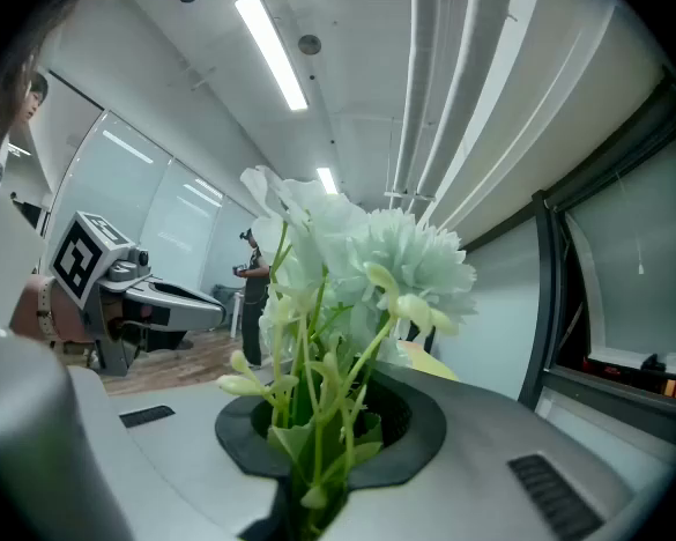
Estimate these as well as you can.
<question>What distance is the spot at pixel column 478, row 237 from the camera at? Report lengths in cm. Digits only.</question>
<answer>132</answer>
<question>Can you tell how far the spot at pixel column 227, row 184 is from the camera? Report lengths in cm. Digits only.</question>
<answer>257</answer>
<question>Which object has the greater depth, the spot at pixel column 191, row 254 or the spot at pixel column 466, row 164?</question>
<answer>spot at pixel column 191, row 254</answer>
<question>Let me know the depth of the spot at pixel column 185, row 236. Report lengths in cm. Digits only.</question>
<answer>210</answer>
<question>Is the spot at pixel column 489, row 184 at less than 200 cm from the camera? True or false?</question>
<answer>True.</answer>
